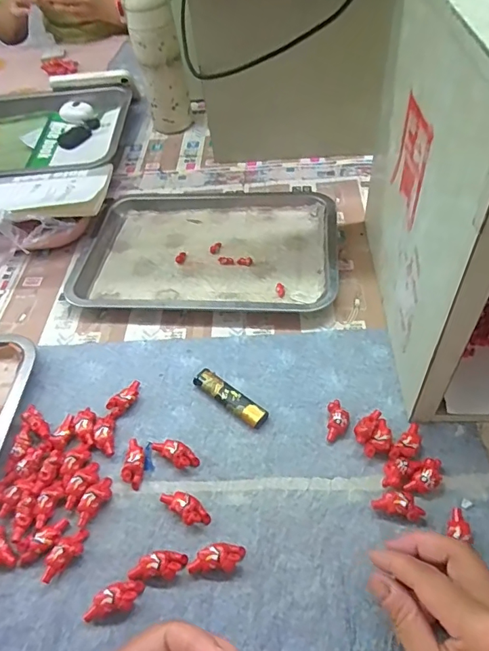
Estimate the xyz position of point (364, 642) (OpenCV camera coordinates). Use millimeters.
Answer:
(81, 214, 309)

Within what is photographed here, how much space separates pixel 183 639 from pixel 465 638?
15.3cm

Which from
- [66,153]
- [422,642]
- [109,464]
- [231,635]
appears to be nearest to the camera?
[422,642]

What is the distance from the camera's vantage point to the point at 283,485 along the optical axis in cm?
38.2

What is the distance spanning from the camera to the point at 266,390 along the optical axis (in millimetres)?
442

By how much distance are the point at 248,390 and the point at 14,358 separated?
0.248m

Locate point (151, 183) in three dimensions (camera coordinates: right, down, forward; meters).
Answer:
(-0.140, -0.214, 0.686)

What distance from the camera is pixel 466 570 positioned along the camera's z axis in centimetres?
28.1

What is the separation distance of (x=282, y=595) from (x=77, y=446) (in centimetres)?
21.3

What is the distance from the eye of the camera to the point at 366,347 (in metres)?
0.464

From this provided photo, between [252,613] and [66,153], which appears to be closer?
[252,613]

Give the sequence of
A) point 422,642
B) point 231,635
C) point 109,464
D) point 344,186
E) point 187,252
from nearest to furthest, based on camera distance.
point 422,642, point 231,635, point 109,464, point 187,252, point 344,186

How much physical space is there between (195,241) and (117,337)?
6.60 inches

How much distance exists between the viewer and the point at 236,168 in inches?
27.42

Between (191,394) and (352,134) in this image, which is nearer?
(191,394)

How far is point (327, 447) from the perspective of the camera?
0.399m

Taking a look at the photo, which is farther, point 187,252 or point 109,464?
point 187,252

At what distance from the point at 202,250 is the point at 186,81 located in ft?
1.112

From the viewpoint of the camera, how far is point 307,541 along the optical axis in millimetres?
353

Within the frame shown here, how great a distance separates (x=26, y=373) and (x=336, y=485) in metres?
0.313

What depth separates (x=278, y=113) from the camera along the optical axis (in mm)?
671

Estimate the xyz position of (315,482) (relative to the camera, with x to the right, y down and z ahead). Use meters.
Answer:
(0.059, 0.131, 0.381)

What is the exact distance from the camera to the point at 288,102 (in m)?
0.659
